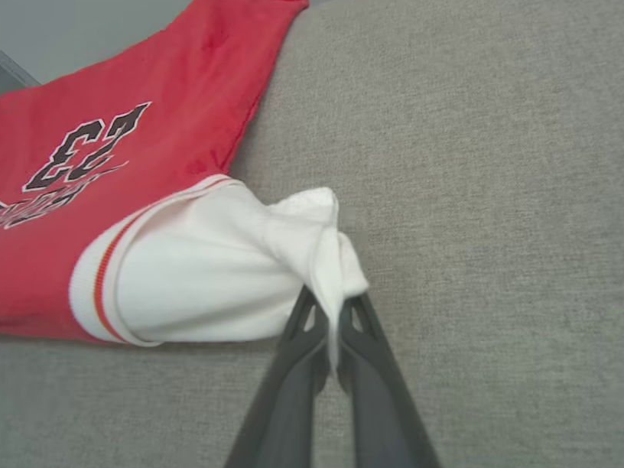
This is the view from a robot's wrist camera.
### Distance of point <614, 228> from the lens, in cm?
14.0

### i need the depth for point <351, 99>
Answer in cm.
22.7

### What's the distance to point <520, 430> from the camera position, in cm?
12.1

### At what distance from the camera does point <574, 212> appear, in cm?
14.9

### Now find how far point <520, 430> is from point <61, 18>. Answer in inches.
30.8

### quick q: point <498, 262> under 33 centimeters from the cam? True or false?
True

